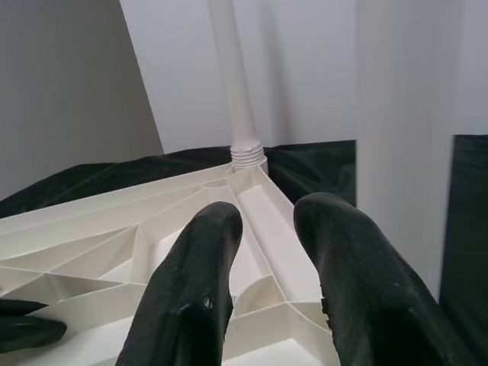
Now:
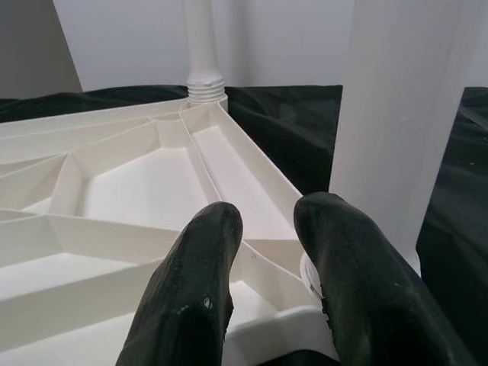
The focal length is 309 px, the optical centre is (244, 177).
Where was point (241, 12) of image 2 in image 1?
[278, 80]
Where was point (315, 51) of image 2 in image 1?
[351, 108]
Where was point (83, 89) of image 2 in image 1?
[146, 154]
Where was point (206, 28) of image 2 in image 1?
[244, 103]
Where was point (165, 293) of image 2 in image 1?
on the gripper
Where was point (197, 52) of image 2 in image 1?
[238, 123]
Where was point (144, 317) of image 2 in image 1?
on the gripper
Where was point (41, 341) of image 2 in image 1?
out of view
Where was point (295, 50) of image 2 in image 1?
[331, 108]
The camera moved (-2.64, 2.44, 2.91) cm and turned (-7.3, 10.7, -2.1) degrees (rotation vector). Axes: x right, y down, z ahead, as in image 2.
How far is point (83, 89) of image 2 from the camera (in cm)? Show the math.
In image 1: (146, 154)
Lens distortion: small
Corrected for the turn = (146, 154) rotated by (7.3, -10.7, 2.1) degrees = (77, 105)
Disparity in y = 105 - 89 = 16 px
Pixels from centre = 105 - 177 = -72 px
Depth = (focal length · move down - pixels from centre · move ahead) / disparity = (309 · 2.44 - (-72) · 2.91) / 16 = (753.96 - (-209.52)) / 16 = 963.48 / 16 = 60.2 cm
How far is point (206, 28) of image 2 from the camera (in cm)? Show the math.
In image 1: (244, 103)
Lens distortion: small
Corrected for the turn = (244, 103) rotated by (7.3, -10.7, 2.1) degrees = (188, 57)
Disparity in y = 57 - 28 = 29 px
Pixels from centre = 57 - 177 = -120 px
Depth = (focal length · move down - pixels from centre · move ahead) / disparity = (309 · 2.44 - (-120) · 2.91) / 29 = (753.96 - (-349.2)) / 29 = 1103.16 / 29 = 38.0 cm
